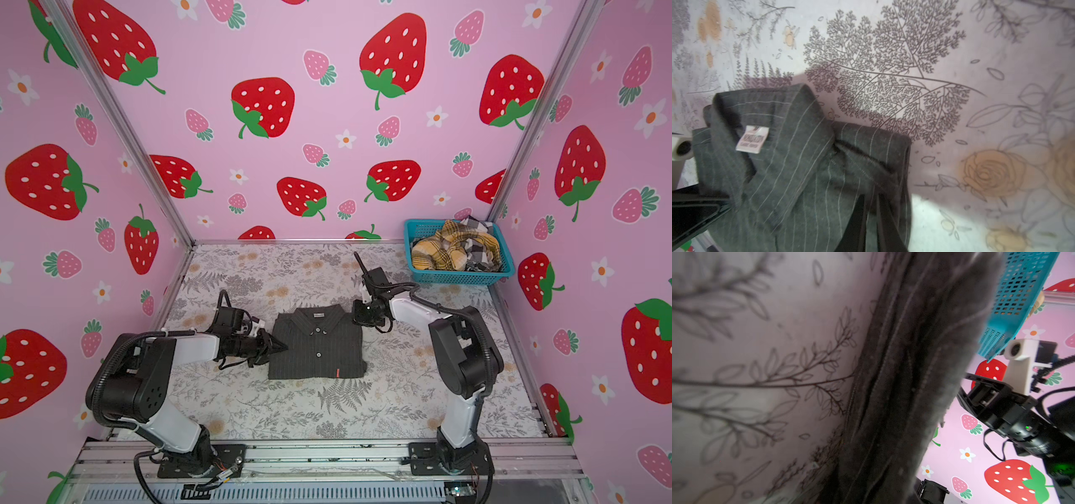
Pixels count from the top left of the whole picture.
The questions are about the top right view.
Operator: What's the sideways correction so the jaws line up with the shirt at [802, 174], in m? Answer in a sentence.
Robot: Measured sideways from the fingers, the position of the shirt at [802, 174] is 0.054 m to the left.
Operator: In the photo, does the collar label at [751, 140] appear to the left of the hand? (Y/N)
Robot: Y
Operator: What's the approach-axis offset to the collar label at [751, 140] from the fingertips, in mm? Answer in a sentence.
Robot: The forward offset of the collar label at [751, 140] from the gripper's fingertips along the gripper's axis is 54 mm.
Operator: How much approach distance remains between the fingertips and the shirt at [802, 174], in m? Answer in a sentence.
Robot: The approach-axis offset between the TCP and the shirt at [802, 174] is 0.024 m.
